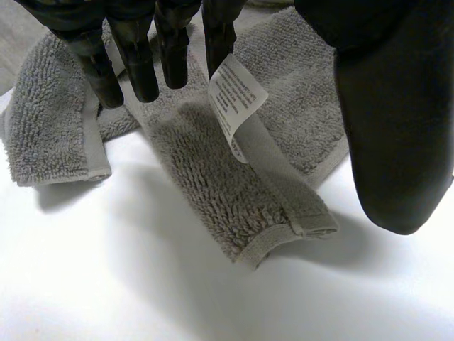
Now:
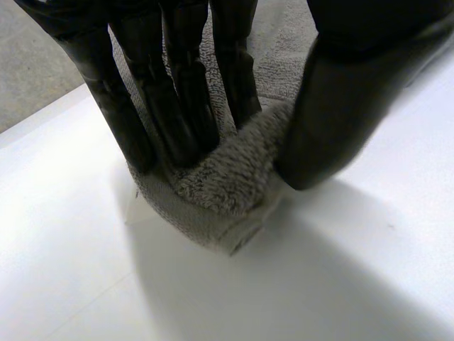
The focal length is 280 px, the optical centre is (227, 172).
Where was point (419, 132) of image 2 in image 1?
[96, 235]
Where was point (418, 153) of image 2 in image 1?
[89, 255]
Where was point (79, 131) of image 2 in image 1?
out of view
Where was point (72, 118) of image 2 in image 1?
out of view
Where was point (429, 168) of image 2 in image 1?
[91, 266]
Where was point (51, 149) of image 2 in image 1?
out of view
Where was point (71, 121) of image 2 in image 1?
out of view
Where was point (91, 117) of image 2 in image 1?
out of view
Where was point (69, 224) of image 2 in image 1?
out of view
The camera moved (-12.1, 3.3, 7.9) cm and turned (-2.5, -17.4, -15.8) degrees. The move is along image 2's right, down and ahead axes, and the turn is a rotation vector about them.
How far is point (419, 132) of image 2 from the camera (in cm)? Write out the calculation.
Match in image 1: (96, 235)
Lens distortion: small
Without the rotation = (96, 235) rotated by (2.5, 17.4, 15.8) degrees = (180, 194)
Disparity in x = 180 - 419 = -239 px
Pixels from centre = 180 - 227 = -47 px
Depth = (focal length · move right - pixels from centre · move ahead) / disparity = (280 · (-12.1) - (-47) · 7.9) / (-239) = (-3388 - (-371.3)) / (-239) = -3016.7 / (-239) = 12.6 cm
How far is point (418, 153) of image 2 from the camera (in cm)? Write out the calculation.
Match in image 1: (89, 255)
Lens distortion: small
Without the rotation = (89, 255) rotated by (2.5, 17.4, 15.8) degrees = (170, 209)
Disparity in x = 170 - 418 = -248 px
Pixels from centre = 170 - 227 = -57 px
Depth = (focal length · move right - pixels from centre · move ahead) / disparity = (280 · (-12.1) - (-57) · 7.9) / (-248) = (-3388 - (-450.3)) / (-248) = -2937.7 / (-248) = 11.8 cm
